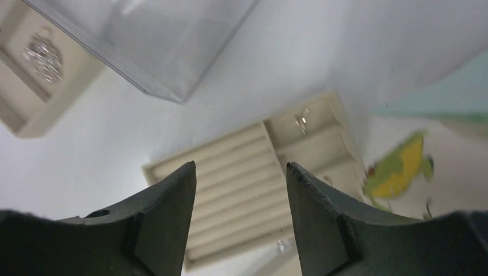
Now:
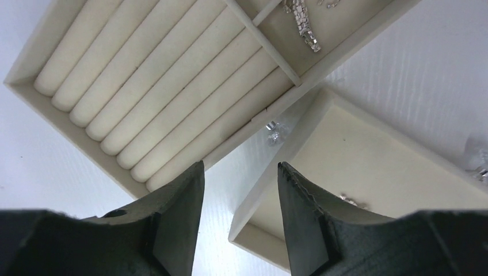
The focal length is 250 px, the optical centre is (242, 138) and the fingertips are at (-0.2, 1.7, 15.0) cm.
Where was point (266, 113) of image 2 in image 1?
[281, 233]
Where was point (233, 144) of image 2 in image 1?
[248, 247]
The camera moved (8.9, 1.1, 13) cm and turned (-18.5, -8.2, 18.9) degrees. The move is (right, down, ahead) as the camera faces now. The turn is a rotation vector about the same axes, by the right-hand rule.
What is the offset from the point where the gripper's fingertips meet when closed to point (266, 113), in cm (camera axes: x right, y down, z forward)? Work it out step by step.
Match in image 1: (281, 233)
Lens distortion: small
Without the rotation = (281, 233) rotated by (18.5, 8.2, -18.9) degrees = (331, 128)
Parallax in x = 331 - 266 = 65 px
Pixels from centre = 331 - 242 = 89 px
Depth = (focal length · move right - pixels from centre · move ahead) / parallax = (250 · 8.9 - 89 · 13) / 65 = (2225 - 1157) / 65 = 1068 / 65 = 16.4 cm
Right of the camera = (x - centre x) · depth / focal length = (266 - 242) · 16.4 / 250 = 1.6 cm
Down from the camera = (y - centre y) · depth / focal length = (113 - 138) · 16.4 / 250 = -1.6 cm
From the fingertips = (right, down, depth) - fingertips = (1.6, -1.6, 16.4) - (-0.2, 1.7, 15.0) = (1.8, -3.3, 1.4) cm
If I closed now, would that point be between the fingertips? no
